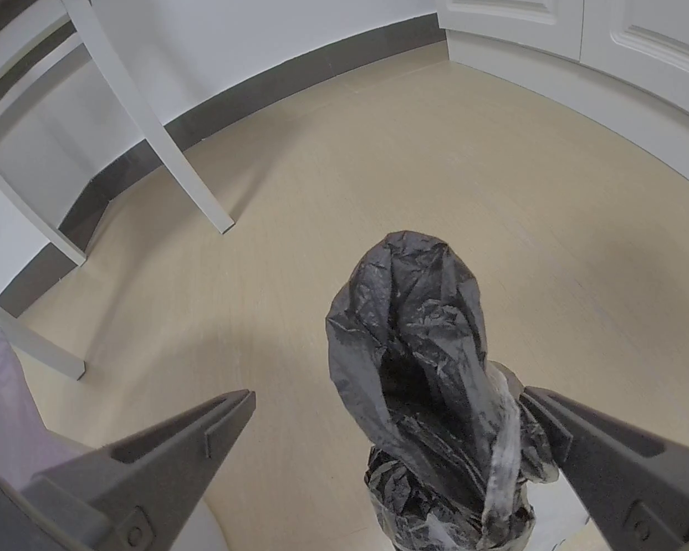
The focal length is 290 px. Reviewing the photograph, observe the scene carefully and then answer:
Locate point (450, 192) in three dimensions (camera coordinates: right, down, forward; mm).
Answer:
(124, -98, 315)

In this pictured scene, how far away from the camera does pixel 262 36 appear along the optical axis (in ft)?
1.944

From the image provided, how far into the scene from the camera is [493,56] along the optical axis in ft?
1.407

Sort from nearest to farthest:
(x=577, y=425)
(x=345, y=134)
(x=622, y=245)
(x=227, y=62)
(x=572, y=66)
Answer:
(x=577, y=425), (x=622, y=245), (x=572, y=66), (x=345, y=134), (x=227, y=62)

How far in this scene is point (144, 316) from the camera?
1.233 feet

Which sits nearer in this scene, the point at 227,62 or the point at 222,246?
the point at 222,246

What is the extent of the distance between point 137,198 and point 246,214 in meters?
0.481

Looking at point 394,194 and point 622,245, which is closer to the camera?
point 622,245

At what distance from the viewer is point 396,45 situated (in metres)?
0.684

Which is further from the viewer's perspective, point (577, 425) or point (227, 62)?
point (227, 62)

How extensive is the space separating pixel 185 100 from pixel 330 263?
708 millimetres

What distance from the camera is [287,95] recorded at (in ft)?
2.374

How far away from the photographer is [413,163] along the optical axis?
0.368 metres

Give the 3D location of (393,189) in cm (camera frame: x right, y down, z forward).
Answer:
(6.1, -10.9, 35.0)

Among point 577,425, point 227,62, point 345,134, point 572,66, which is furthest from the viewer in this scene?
point 227,62

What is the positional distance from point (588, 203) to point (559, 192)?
0.117 ft

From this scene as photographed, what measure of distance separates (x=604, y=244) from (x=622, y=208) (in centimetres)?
6.5

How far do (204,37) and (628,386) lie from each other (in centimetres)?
98.0

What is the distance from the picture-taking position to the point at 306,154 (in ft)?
1.558

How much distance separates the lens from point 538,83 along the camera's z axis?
367mm

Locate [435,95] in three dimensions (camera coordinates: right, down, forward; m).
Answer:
(0.170, -0.351, 0.475)

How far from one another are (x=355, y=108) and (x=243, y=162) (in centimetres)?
25.4

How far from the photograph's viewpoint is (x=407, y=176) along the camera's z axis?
356 mm
